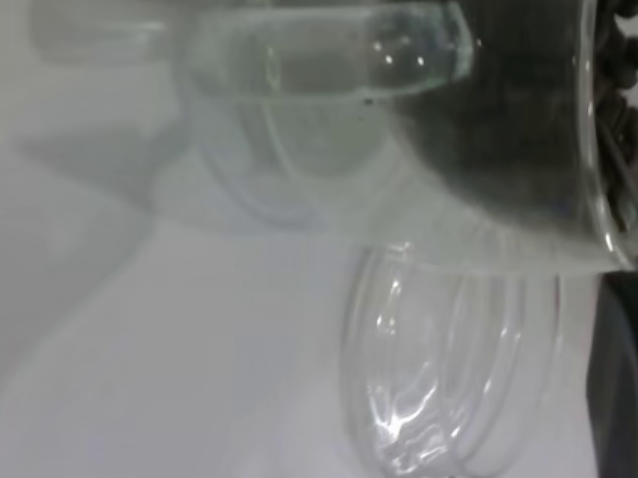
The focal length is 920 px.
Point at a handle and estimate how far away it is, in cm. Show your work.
Location: (97, 15)
Endpoints: (31, 16), (471, 64)
Apparent size = sqrt((471 - 31)^2 + (64 - 16)^2) = 443 px
Real size ≈ 7.6 cm
Distance from the camera = focal length * real size / apparent size = 920 * 7.6 / 443 = 15.8 cm
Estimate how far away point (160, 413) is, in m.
0.193
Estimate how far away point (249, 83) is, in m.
0.199
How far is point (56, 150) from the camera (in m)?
0.166
